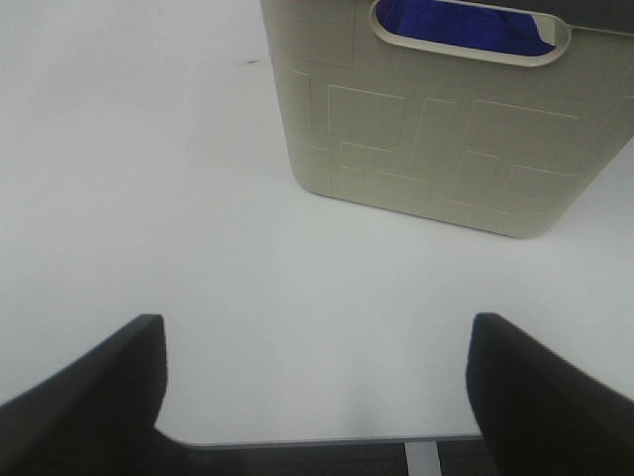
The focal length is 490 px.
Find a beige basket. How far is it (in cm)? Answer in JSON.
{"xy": [436, 130], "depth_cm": 26.4}
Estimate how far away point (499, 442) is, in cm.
10.5
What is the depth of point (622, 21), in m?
0.19
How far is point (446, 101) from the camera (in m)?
0.24
